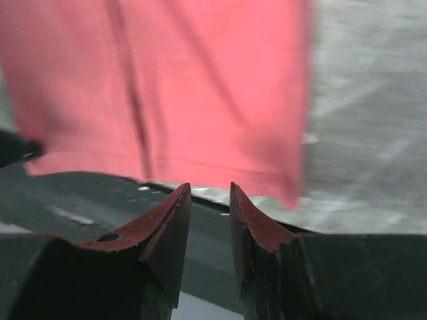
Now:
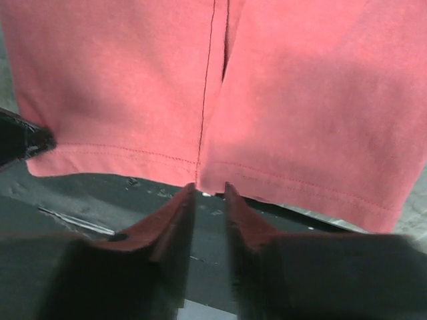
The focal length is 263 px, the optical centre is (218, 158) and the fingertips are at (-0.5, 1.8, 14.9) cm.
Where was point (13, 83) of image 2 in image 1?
[14, 111]
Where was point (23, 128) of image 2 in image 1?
[19, 142]
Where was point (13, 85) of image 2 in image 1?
[14, 113]
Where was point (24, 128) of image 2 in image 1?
[20, 141]
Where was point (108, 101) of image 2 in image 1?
[71, 119]
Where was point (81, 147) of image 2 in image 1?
[61, 152]
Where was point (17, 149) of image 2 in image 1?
[15, 156]
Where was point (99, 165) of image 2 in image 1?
[74, 164]
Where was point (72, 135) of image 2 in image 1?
[54, 144]
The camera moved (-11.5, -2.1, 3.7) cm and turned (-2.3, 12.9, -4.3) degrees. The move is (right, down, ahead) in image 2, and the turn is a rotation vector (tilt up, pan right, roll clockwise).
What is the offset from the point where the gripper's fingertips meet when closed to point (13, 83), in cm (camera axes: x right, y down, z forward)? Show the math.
Same point in image 1: (14, 111)
Lens distortion: small
Corrected for the turn = (14, 111) rotated by (2.3, -12.9, 4.3) degrees = (-100, 65)
Parallax in x = -100 - 13 = -113 px
Pixels from centre = -100 - 218 = -318 px
Depth = (focal length · move right - pixels from centre · move ahead) / parallax = (263 · (-11.5) - (-318) · 3.7) / (-113) = (-3024.5 - (-1176.6)) / (-113) = -1847.9 / (-113) = 16.4 cm
Right of the camera ≈ -13.0 cm
Down from the camera ≈ -4.8 cm
From the fingertips = (right, down, depth) - fingertips = (-13.0, -4.8, 16.4) - (-0.5, 1.8, 14.9) = (-12.5, -6.6, 1.5) cm
Would closing now pinch that exact spot? no
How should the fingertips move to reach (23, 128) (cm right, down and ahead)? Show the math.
Same point in image 1: (19, 142)
Lens distortion: small
Corrected for the turn = (19, 142) rotated by (2.3, -12.9, 4.3) degrees = (-94, 105)
Parallax in x = -94 - 23 = -117 px
Pixels from centre = -94 - 218 = -312 px
Depth = (focal length · move right - pixels from centre · move ahead) / parallax = (263 · (-11.5) - (-312) · 3.7) / (-117) = (-3024.5 - (-1154.4)) / (-117) = -1870.1 / (-117) = 16.0 cm
Right of the camera ≈ -12.1 cm
Down from the camera ≈ -1.9 cm
From the fingertips = (right, down, depth) - fingertips = (-12.1, -1.9, 16.0) - (-0.5, 1.8, 14.9) = (-11.6, -3.7, 1.1) cm
Would closing now pinch that exact spot? no
